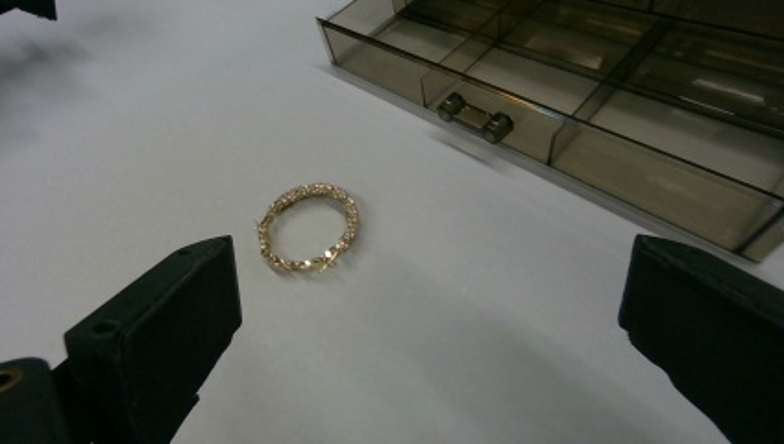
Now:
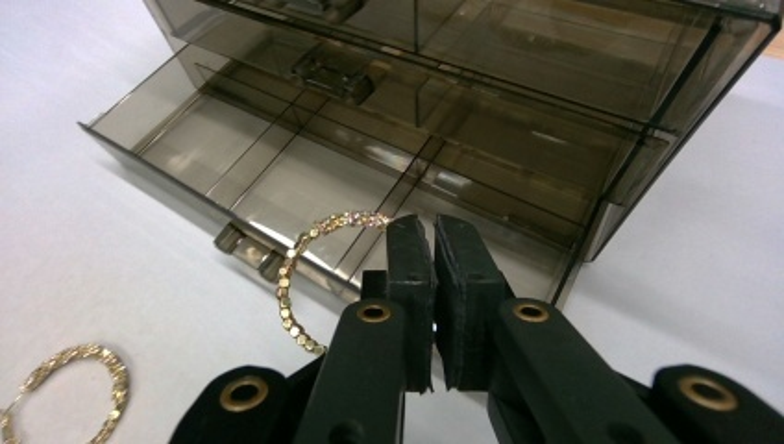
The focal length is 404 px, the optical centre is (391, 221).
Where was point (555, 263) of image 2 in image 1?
[782, 153]
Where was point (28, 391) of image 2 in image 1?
[276, 212]
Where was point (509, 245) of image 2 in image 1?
[720, 134]
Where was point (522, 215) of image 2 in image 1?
[741, 110]
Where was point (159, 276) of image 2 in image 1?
[376, 144]
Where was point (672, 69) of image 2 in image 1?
out of view
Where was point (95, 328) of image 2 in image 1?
[324, 176]
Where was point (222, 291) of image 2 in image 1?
[434, 157]
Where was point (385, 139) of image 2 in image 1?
[582, 51]
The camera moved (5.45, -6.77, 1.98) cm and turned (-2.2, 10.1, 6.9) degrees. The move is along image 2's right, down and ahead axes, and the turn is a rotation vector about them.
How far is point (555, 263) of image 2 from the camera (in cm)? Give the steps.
Match in image 1: (782, 153)
Lens distortion: small
Corrected for the turn = (782, 153) rotated by (2.2, -10.1, -6.9) degrees = (656, 110)
Disparity in y = 110 − 263 = -153 px
Pixels from centre = 110 − 221 = -111 px
Depth = (focal length × move down − pixels from centre × move ahead) ÷ disparity = (404 × (-6.77) − (-111) × 1.98) ÷ (-153) = (-2735.08 − (-219.78)) ÷ (-153) = -2515.3 ÷ (-153) = 16.4 cm
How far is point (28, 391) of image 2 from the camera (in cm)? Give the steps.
Match in image 1: (276, 212)
Lens distortion: small
Corrected for the turn = (276, 212) rotated by (2.2, -10.1, -6.9) degrees = (193, 215)
Disparity in y = 215 − 391 = -176 px
Pixels from centre = 215 − 221 = -6 px
Depth = (focal length × move down − pixels from centre × move ahead) ÷ disparity = (404 × (-6.77) − (-6) × 1.98) ÷ (-176) = (-2735.08 − (-11.88)) ÷ (-176) = -2723.2 ÷ (-176) = 15.5 cm
